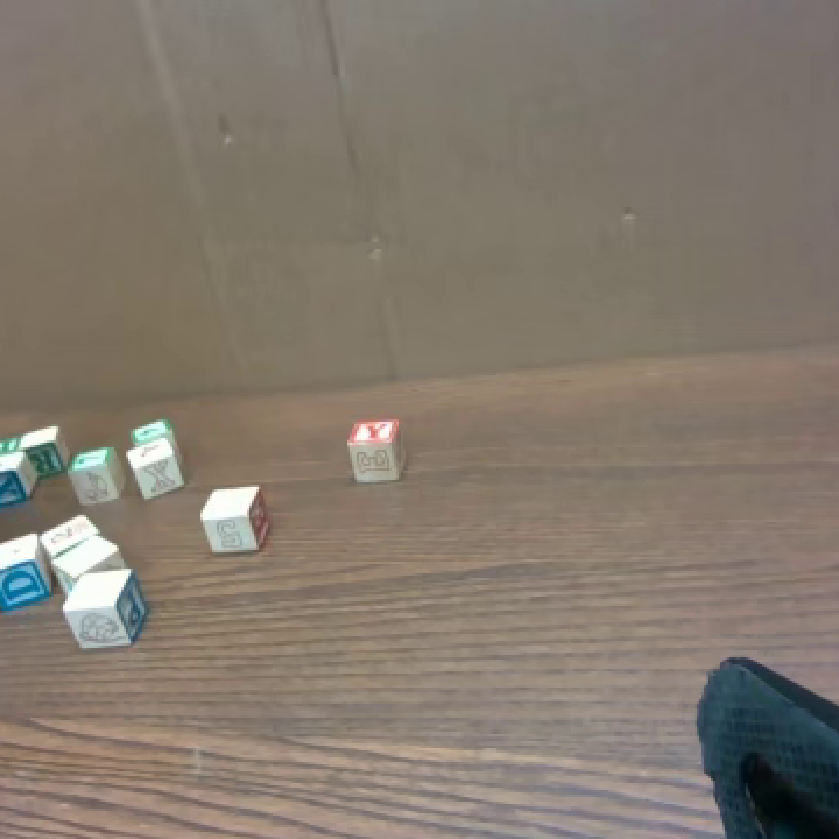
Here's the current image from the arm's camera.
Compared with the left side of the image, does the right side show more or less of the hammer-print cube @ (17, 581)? Less
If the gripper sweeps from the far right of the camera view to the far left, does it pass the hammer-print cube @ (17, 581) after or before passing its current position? After
